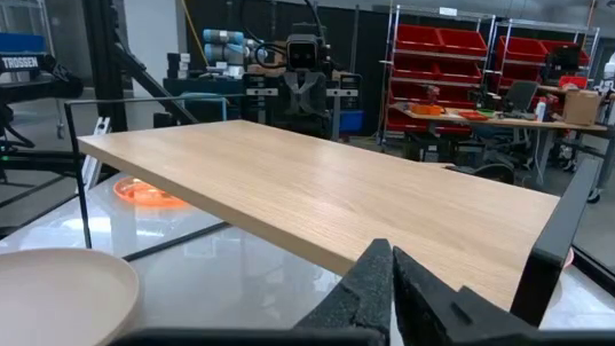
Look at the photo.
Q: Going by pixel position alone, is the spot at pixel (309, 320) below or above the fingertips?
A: below
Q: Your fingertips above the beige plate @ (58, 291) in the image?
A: yes
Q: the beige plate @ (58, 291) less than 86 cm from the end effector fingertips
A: yes
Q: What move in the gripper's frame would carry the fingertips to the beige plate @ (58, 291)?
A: left: 29.1 cm / down: 16.2 cm / forward: 20.0 cm
